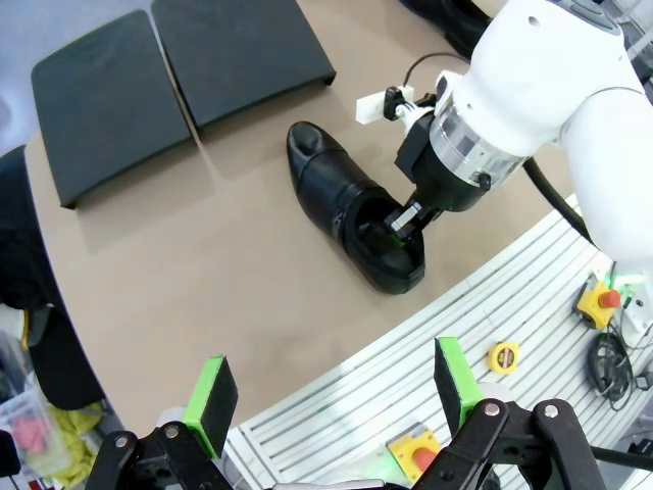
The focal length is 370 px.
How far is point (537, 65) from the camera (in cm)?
19.5
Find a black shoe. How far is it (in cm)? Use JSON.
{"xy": [341, 199], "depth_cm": 44.3}
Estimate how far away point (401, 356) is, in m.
0.63
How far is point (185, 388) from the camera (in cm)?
44.8
